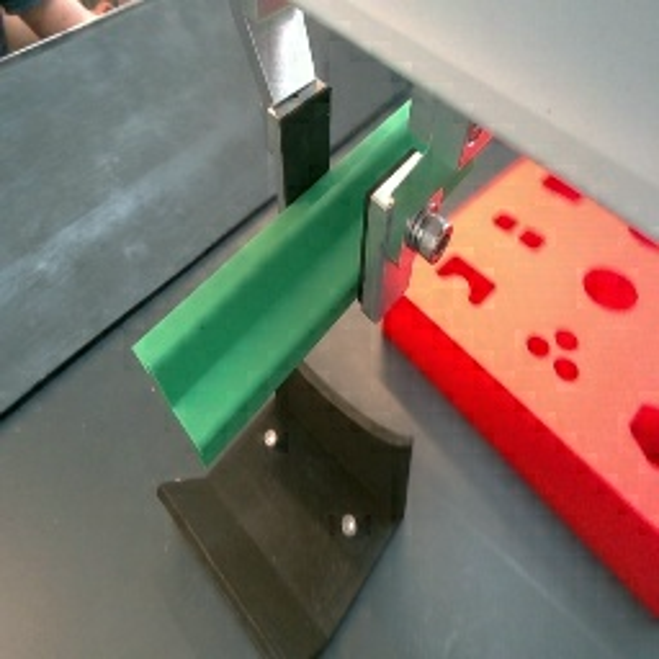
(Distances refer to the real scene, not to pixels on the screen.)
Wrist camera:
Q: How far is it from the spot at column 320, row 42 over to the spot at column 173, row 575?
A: 0.498 meters
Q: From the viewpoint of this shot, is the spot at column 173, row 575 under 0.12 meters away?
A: No
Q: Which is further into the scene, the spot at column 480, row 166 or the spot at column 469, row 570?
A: The spot at column 480, row 166
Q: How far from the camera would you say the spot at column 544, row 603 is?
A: 0.235 meters
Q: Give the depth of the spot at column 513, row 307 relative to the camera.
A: 0.290 meters
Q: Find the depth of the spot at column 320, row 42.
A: 0.531 meters
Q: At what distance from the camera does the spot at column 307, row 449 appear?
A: 0.293 meters
